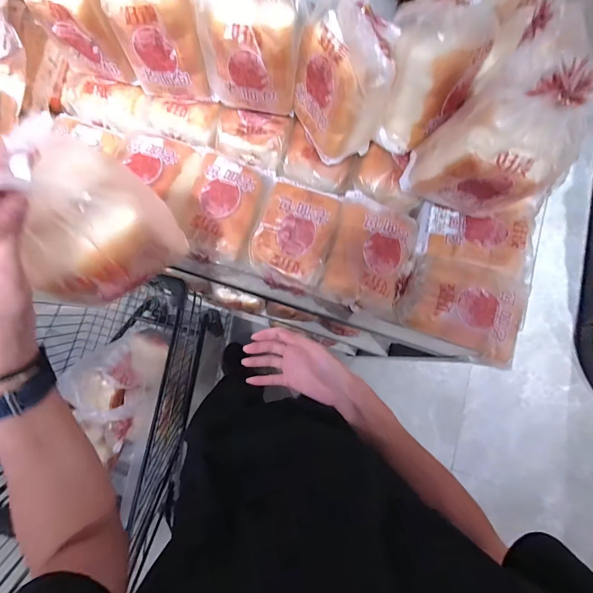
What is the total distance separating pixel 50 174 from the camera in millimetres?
227

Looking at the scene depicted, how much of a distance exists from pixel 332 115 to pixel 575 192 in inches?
72.02

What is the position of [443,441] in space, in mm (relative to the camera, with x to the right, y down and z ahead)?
(629, 622, 1543)

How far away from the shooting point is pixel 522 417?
62.23 inches

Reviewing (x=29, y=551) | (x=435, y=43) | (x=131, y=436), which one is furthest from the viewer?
(x=131, y=436)

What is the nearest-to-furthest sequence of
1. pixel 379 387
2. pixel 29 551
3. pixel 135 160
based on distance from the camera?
pixel 29 551, pixel 135 160, pixel 379 387

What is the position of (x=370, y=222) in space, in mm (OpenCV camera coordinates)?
(123, -128, 576)

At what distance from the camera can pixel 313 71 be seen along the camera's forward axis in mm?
487

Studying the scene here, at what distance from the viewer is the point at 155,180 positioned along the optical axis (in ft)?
1.774

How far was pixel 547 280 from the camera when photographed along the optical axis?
167.2cm

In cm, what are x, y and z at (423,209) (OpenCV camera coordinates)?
(22.7, -16.0, 61.9)

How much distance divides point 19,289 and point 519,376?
1.816 meters

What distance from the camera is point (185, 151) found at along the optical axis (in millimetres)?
581

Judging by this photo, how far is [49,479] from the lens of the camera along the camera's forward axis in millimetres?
295

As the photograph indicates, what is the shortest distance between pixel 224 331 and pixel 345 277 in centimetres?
104.2

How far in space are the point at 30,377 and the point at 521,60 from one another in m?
0.676

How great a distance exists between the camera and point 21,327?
24.6 cm

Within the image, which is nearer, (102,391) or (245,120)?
(245,120)

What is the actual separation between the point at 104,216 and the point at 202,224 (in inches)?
10.66

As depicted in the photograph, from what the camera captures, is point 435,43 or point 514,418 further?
point 514,418

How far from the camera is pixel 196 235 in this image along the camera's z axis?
54.2 centimetres

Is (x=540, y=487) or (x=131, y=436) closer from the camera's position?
(x=131, y=436)

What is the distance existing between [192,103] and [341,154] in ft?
0.946
